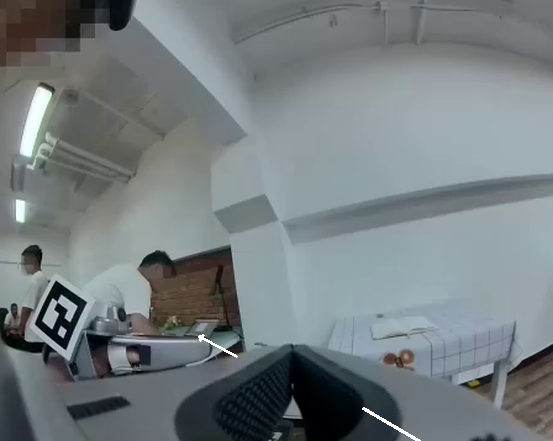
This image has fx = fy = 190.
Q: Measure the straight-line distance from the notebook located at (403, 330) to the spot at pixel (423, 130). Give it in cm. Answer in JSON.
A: {"answer_cm": 127.6}
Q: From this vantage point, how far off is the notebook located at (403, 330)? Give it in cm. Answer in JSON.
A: {"answer_cm": 60.5}
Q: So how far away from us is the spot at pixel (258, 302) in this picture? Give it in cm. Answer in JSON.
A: {"answer_cm": 114.0}
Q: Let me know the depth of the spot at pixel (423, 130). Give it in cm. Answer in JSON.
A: {"answer_cm": 103.3}
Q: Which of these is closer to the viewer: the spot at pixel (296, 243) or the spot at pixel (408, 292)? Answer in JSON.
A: {"answer": "spot at pixel (408, 292)"}
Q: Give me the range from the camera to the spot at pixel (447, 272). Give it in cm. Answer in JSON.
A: {"answer_cm": 88.2}
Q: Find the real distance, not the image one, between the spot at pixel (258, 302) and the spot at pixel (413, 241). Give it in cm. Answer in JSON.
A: {"answer_cm": 110.4}
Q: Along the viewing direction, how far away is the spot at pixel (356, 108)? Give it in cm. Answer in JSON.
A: {"answer_cm": 126.7}
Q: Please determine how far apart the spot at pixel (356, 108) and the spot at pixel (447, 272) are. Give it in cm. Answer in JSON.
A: {"answer_cm": 134.3}
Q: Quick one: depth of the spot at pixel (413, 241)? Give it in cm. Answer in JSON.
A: {"answer_cm": 102.9}
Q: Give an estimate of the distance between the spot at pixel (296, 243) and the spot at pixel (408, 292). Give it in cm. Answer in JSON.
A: {"answer_cm": 84.0}
